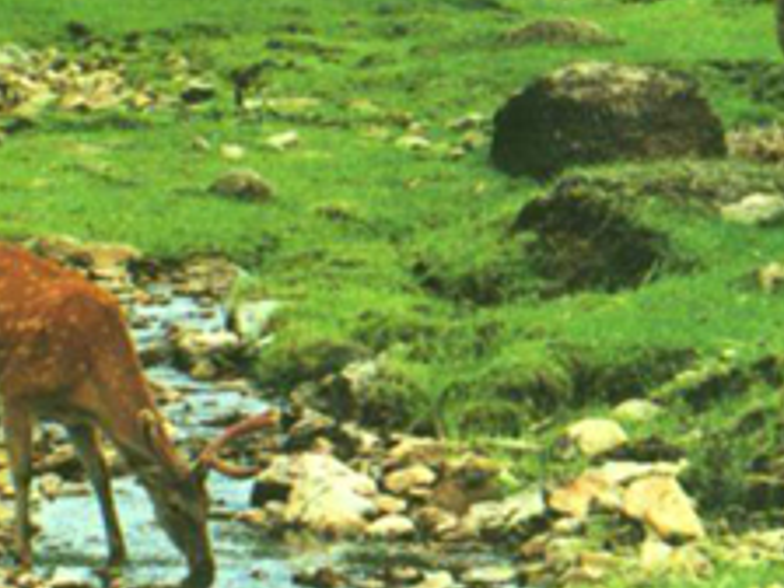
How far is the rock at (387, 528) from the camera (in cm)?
1352.7
